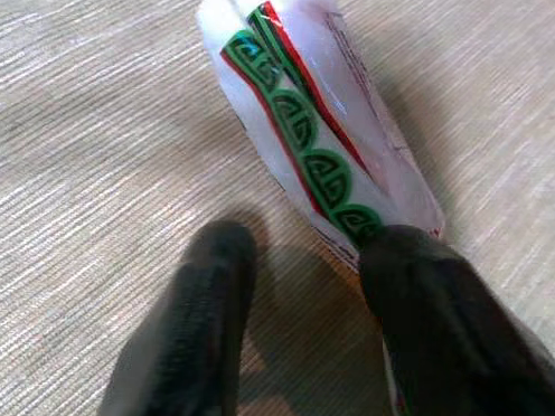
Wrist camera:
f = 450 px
Estimate depth: the spot at pixel (410, 17). ~14.1 cm
I'd like the distance from the camera to the white plastic packet at (314, 132). ~10.4 cm
what depth is the spot at pixel (523, 25) at ~15.4 cm
